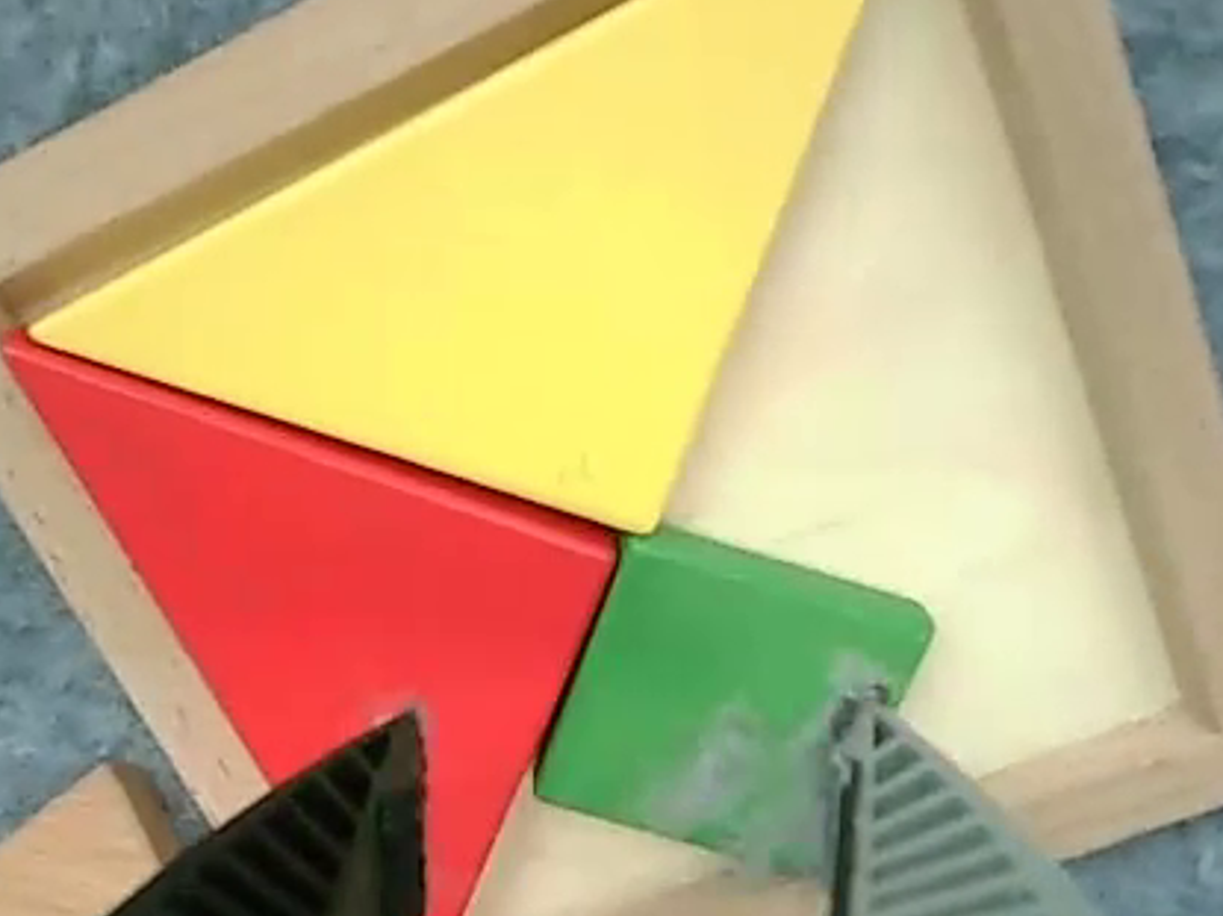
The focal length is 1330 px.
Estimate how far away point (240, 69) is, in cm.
13.0
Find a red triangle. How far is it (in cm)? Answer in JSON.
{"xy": [343, 593], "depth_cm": 14.7}
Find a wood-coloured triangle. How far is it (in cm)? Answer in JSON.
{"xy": [60, 858], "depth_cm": 16.2}
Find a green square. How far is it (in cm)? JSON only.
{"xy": [738, 708], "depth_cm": 15.0}
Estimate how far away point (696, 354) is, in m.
0.14
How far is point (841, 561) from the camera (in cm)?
15.1
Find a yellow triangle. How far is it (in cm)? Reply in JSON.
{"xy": [517, 240], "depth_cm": 13.2}
